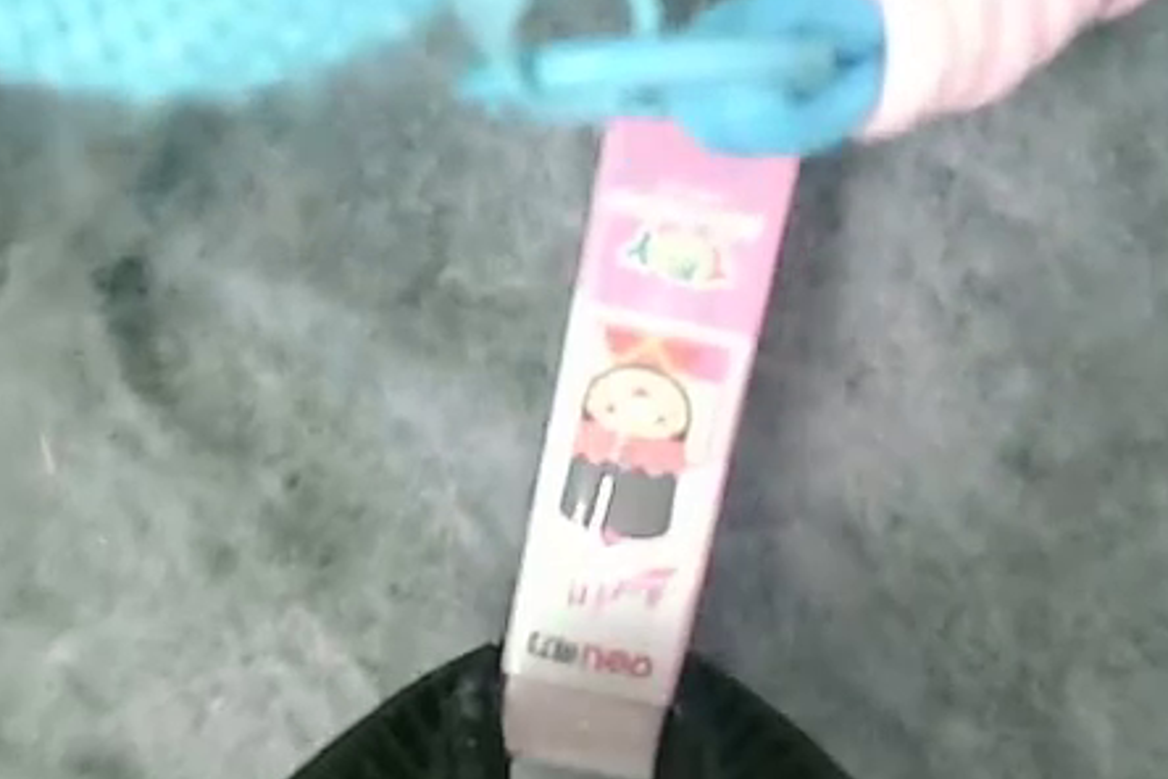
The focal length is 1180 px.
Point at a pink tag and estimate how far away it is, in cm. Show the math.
Position in the image: (687, 222)
Endpoints: (548, 429), (727, 469)
Span in the image = √((727 - 548)² + (469 - 429)²) = 183 px
Actual span ≈ 1.6 cm
Depth = focal length × actual span / span in the image = 1180 × 1.6 / 183 = 10.3 cm
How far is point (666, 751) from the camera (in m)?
0.114
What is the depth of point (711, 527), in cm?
10.8
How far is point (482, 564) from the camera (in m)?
0.122
